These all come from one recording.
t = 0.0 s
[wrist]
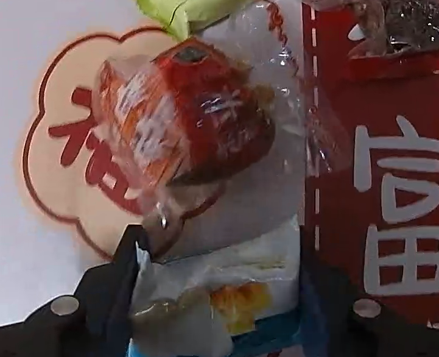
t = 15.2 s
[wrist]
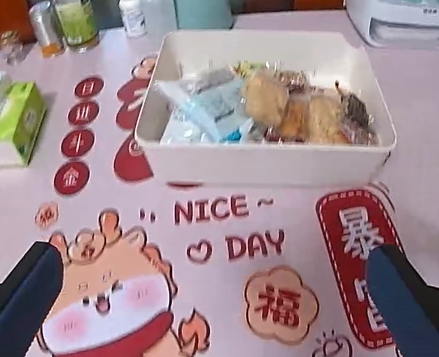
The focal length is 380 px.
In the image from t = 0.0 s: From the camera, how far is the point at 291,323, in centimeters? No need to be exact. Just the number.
11
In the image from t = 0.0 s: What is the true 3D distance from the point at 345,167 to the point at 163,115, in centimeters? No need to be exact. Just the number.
7
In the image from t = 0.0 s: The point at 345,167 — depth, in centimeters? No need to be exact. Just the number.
14
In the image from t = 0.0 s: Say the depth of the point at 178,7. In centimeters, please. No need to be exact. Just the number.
13
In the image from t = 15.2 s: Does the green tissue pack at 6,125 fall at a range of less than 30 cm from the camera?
No.
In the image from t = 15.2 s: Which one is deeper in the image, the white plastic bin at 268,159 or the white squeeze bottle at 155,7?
white squeeze bottle
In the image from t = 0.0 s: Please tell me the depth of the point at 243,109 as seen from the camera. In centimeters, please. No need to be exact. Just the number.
11
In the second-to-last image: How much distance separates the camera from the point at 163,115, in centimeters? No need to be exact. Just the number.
10
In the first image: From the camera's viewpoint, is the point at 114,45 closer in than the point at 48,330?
No.
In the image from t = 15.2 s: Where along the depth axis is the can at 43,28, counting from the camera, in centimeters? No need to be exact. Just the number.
65
